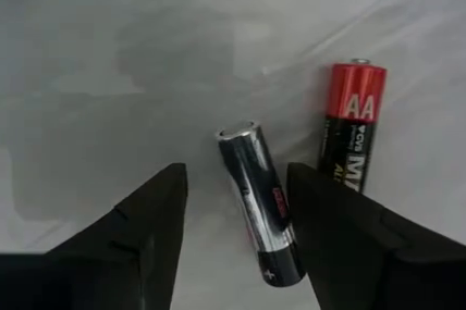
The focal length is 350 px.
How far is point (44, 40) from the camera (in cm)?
10.2
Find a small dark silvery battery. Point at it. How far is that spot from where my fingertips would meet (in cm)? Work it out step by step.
Where the fingertips would meet: pixel (233, 178), depth ≈ 11.0 cm
Small dark silvery battery: pixel (262, 203), depth ≈ 10.1 cm
Ahead = object depth − fingertip depth = 10.1 − 11.0 = -0.9 cm
Right of the fingertips ≈ 0.8 cm
Down from the fingertips ≈ 0.6 cm
Distance = √(ahead² + right² + down²) = √((-0.9)² + 0.8² + 0.6²) = 1.3 cm
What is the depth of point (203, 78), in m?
0.11
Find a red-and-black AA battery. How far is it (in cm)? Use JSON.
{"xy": [350, 125], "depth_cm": 9.9}
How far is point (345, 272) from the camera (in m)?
0.07
